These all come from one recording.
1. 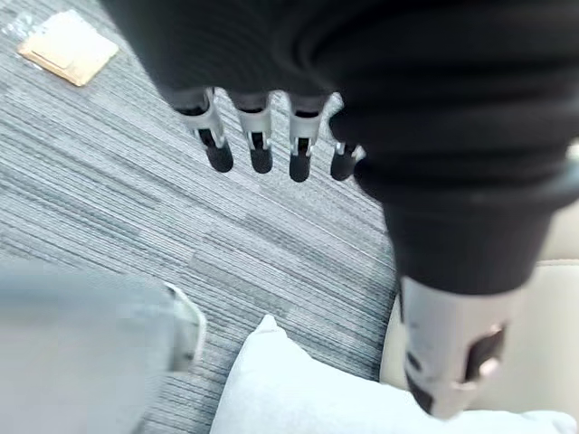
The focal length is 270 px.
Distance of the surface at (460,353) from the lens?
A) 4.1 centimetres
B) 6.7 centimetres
B
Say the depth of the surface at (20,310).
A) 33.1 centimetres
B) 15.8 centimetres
B
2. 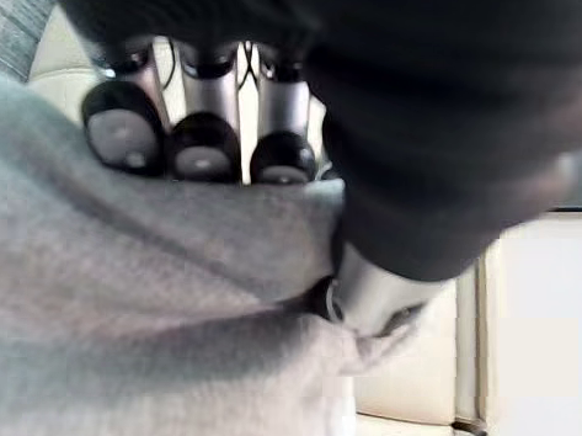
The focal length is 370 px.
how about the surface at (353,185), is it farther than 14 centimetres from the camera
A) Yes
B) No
B
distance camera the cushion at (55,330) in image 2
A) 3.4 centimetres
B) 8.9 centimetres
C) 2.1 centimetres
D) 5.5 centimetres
B
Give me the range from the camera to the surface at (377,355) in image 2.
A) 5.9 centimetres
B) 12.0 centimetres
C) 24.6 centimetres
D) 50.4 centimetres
B
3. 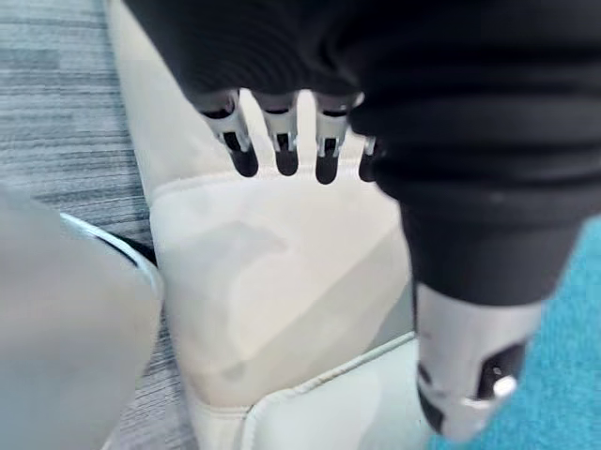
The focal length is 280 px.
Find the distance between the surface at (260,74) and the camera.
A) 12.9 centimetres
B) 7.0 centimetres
B
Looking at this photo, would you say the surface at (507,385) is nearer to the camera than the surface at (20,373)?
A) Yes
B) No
A
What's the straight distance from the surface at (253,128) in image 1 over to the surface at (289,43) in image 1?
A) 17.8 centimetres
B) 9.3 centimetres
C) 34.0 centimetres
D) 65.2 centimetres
B
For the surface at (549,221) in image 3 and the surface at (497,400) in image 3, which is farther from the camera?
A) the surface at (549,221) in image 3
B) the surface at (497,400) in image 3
B
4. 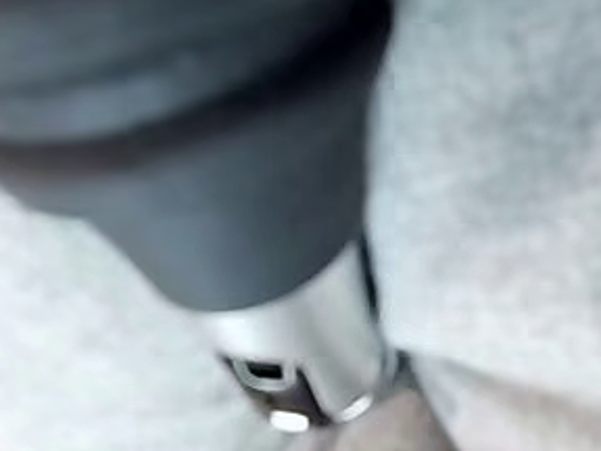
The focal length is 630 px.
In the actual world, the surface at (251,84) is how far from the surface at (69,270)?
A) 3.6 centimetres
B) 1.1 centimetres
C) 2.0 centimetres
A
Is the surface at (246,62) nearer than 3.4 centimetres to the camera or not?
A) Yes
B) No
B
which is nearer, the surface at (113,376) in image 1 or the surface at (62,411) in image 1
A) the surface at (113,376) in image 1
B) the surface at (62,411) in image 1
B
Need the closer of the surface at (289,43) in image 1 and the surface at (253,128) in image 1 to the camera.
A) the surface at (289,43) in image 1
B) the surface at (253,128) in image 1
A
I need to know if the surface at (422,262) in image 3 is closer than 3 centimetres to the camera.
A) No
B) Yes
A
